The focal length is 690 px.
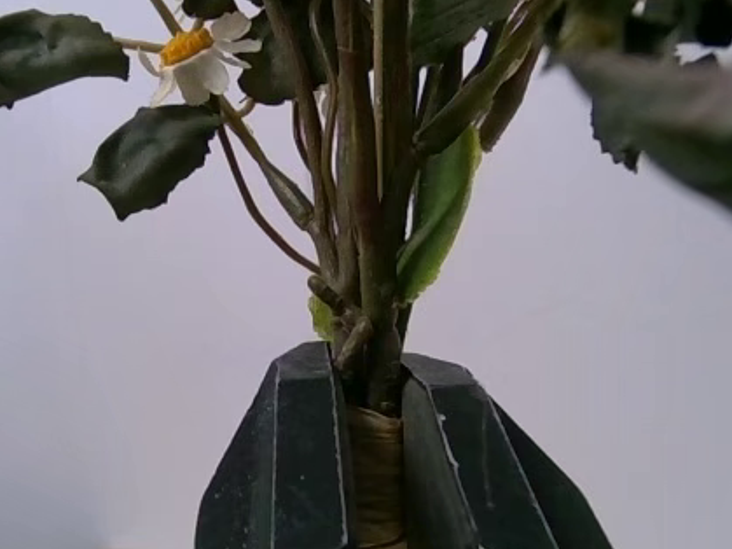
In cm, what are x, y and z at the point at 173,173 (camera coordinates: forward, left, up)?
(15.2, 4.3, 2.2)

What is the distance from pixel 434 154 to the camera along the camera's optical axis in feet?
0.321

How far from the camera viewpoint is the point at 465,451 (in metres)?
0.071

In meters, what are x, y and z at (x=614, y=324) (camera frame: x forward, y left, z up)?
(0.580, -0.202, -0.041)

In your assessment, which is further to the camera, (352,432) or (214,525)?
(352,432)

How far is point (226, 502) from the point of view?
0.065 m

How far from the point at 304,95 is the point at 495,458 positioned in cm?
5.9

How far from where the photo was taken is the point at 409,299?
0.101 metres

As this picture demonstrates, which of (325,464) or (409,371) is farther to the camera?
(409,371)

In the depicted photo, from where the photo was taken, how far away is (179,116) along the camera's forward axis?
15.4 centimetres

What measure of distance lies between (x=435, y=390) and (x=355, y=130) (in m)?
0.037

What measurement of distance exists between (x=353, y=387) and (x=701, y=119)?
56 mm

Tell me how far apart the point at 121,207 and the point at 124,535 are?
81.8 centimetres

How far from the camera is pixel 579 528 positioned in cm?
6.6

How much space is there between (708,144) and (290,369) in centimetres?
5.9

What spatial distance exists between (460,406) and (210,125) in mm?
101

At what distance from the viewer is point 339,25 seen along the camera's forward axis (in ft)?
0.300

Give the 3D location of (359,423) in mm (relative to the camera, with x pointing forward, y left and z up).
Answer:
(87, 1, -19)

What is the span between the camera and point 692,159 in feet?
0.302

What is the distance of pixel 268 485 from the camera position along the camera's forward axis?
65 mm
